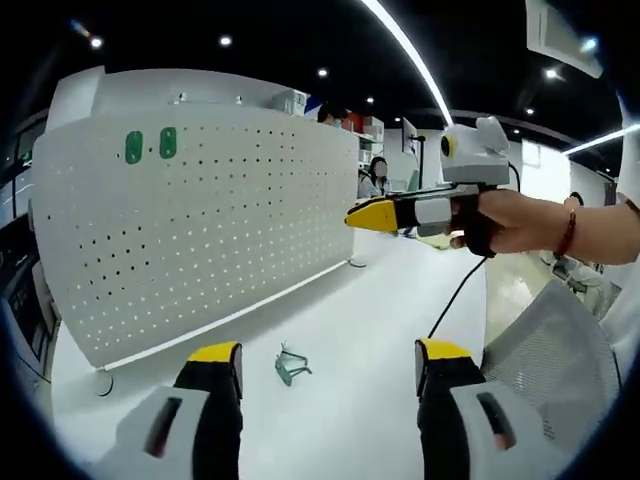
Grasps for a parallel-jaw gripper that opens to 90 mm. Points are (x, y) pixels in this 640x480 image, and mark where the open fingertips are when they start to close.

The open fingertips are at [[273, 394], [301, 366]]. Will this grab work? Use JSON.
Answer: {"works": true}

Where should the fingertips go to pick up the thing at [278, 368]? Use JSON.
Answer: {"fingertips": [[270, 359], [293, 366]]}

